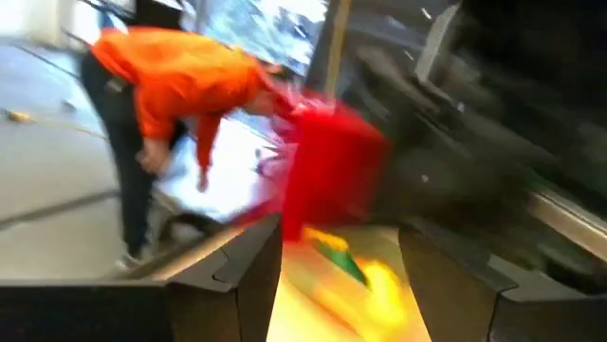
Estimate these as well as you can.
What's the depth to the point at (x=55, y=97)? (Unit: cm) 288.0 cm.
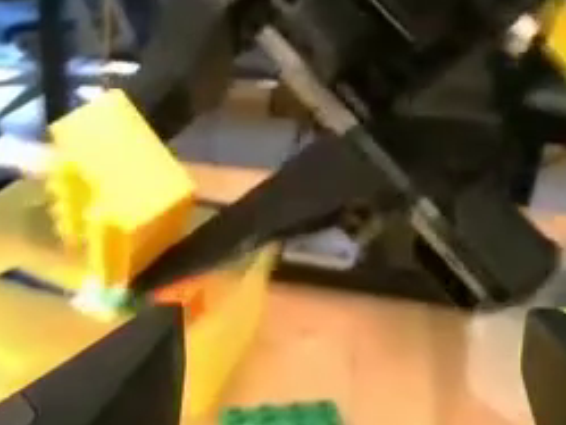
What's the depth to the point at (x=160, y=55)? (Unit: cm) 21.8 cm.
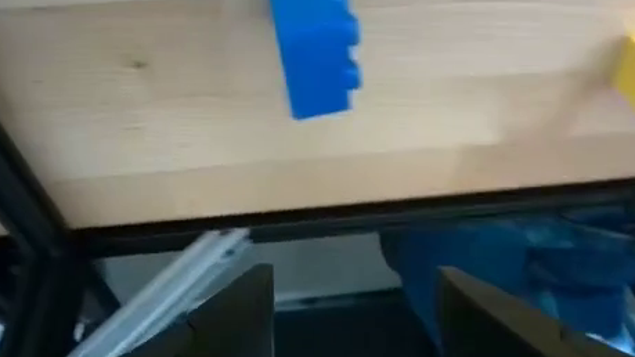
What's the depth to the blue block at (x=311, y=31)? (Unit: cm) 13.2 cm.
